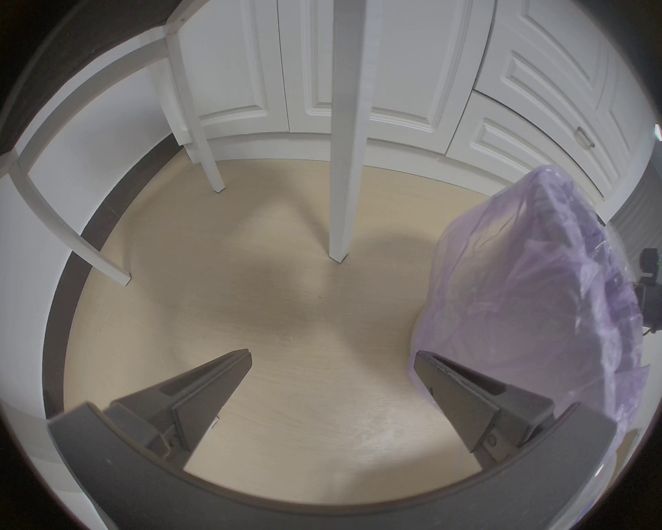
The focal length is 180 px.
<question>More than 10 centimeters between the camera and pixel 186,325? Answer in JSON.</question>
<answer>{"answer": true}</answer>
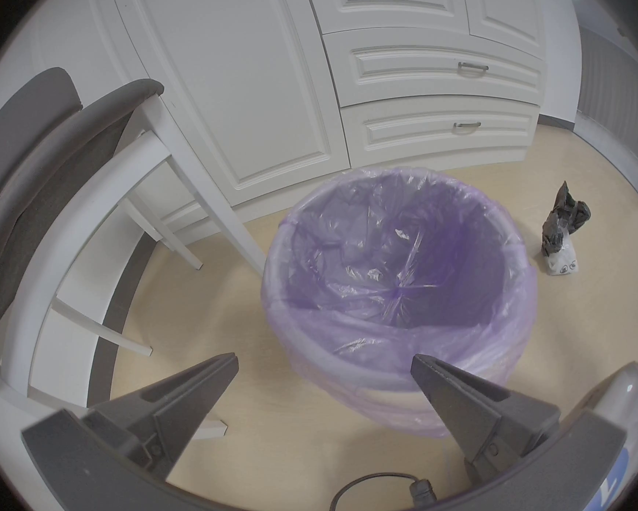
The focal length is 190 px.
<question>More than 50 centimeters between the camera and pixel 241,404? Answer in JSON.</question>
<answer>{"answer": false}</answer>
